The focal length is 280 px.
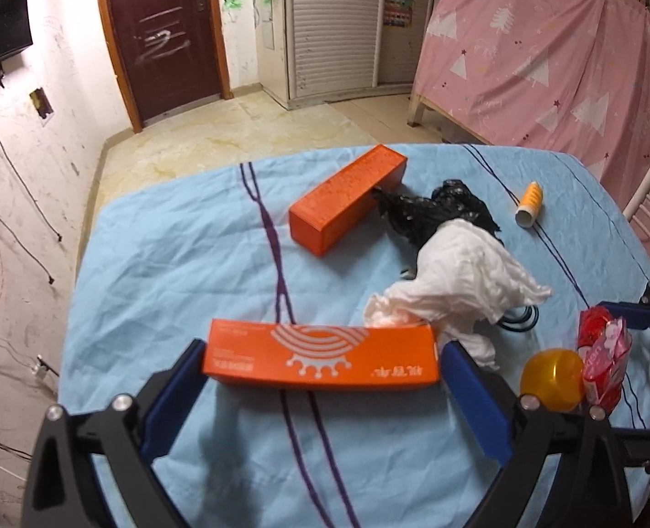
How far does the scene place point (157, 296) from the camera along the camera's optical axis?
0.134m

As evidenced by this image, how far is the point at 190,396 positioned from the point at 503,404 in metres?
0.105

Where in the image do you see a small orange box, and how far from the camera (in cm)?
(321, 357), 10.0 cm

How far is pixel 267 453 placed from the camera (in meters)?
0.095

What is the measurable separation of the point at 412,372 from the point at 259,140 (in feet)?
5.760

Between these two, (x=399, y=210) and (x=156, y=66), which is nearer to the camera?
(x=399, y=210)

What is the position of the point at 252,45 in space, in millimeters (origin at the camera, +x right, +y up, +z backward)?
(-604, 1823, -1764)

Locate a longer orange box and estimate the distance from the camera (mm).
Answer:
(344, 199), 148 mm

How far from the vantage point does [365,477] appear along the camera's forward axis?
0.297 ft

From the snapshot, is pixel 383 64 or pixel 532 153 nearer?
pixel 532 153

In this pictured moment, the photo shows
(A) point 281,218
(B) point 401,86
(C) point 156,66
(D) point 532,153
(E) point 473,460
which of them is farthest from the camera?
(B) point 401,86

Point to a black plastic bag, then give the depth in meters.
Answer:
[445, 208], 0.131 meters

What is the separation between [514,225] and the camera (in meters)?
0.179

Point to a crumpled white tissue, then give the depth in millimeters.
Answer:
(463,272), 94 millimeters

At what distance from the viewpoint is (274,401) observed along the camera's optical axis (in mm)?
109

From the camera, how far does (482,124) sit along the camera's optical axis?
4.086 feet

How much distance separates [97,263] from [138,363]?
8.5cm

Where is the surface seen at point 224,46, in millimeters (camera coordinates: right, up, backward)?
(-809, 1764, -1669)

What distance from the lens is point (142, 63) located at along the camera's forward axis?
4.655ft

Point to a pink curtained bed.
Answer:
[550, 58]

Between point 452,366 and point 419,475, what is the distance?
52 millimetres

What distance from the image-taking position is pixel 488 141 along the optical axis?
4.145 feet
